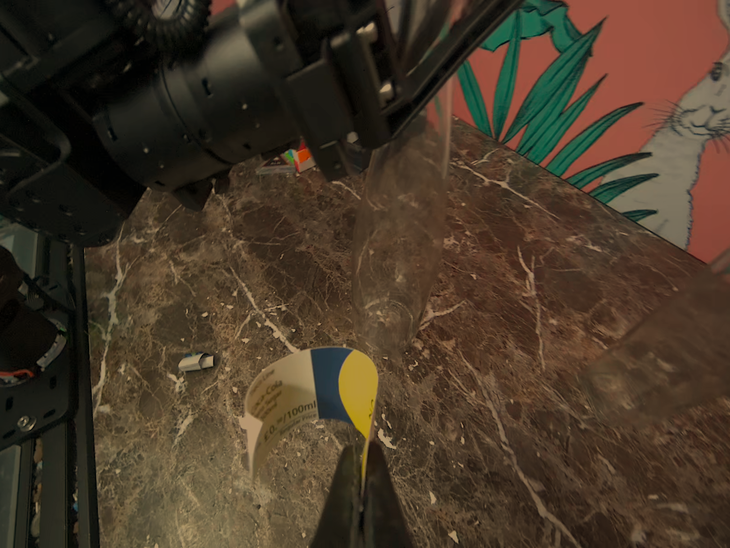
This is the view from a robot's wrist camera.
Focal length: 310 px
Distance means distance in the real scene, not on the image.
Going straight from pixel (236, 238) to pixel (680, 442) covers 54.6 cm.
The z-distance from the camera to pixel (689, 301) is 20.5 cm.
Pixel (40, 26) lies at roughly 10.8 cm from the camera.
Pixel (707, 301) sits 19.3 cm from the camera.
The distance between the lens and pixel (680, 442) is 28.1 cm.
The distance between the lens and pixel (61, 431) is 29.7 cm.
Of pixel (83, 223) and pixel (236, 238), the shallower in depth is pixel (83, 223).
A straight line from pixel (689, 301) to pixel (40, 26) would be 35.4 cm long.
